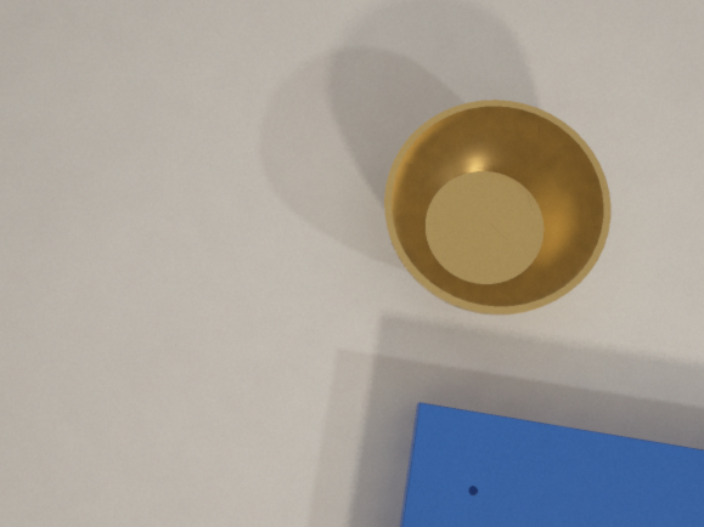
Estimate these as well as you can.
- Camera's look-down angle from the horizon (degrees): 77
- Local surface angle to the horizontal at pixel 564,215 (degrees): 55
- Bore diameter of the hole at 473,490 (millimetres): 4
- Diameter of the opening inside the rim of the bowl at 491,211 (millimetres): 95
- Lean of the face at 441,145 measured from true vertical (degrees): 25
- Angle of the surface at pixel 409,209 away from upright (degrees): 34
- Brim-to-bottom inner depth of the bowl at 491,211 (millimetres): 38
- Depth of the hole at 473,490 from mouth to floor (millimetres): 3
